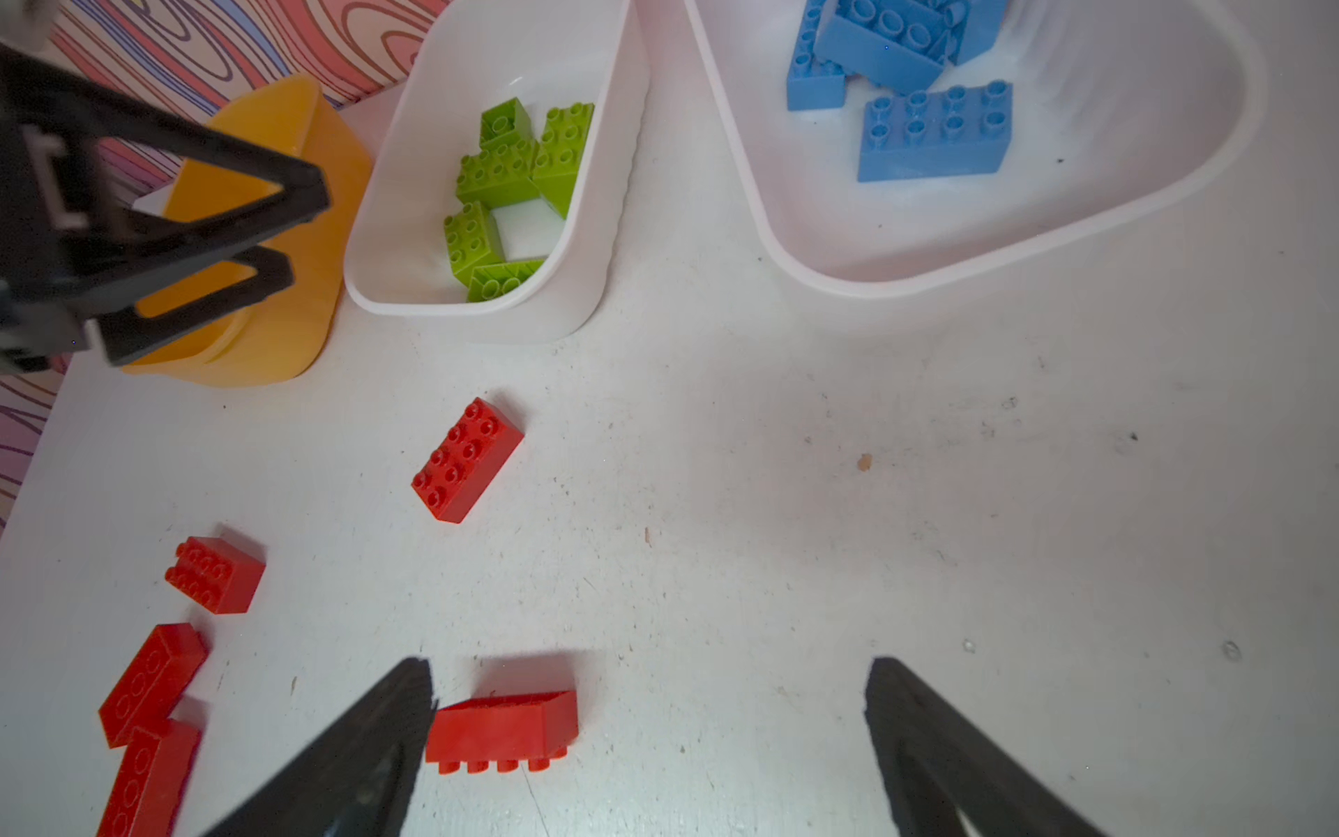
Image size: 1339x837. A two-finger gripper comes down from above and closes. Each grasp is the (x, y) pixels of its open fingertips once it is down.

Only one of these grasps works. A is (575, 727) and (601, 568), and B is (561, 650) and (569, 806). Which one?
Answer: B

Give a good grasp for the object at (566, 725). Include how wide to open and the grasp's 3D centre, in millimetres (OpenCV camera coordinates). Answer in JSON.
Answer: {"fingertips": [[519, 669], [520, 785]], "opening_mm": 46, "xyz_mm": [-60, 141, 229]}

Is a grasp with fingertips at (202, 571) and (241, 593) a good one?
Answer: No

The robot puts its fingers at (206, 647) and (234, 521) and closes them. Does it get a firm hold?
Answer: No

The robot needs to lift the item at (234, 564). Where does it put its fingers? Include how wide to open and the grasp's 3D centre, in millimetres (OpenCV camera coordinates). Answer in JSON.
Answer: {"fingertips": [[208, 619], [245, 531]], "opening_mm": 58, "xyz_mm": [-295, 105, 332]}

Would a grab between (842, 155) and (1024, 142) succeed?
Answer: Yes

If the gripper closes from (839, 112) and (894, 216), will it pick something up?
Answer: No

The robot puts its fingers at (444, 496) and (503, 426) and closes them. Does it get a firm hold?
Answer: No

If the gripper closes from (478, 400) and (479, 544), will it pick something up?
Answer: No

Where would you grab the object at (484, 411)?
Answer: [[438, 429], [506, 510]]

